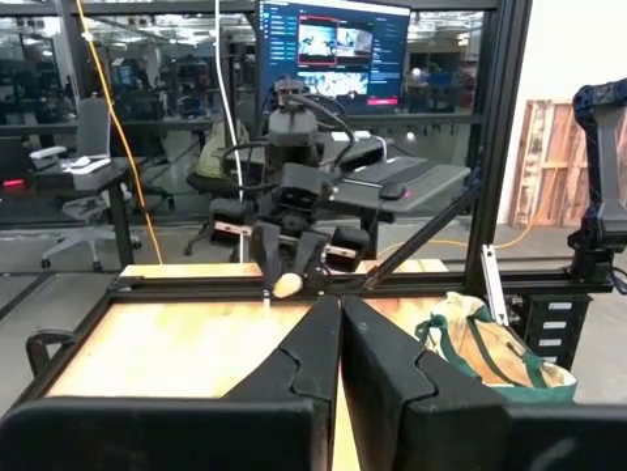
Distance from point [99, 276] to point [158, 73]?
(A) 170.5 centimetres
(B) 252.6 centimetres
A
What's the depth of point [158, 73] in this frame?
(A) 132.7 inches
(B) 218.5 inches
A
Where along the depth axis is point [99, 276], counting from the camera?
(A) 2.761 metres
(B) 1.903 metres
A
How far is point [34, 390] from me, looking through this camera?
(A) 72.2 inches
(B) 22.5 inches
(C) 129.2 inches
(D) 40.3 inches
B
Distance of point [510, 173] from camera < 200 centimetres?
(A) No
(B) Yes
A
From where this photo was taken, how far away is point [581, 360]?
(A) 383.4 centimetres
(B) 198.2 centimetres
B
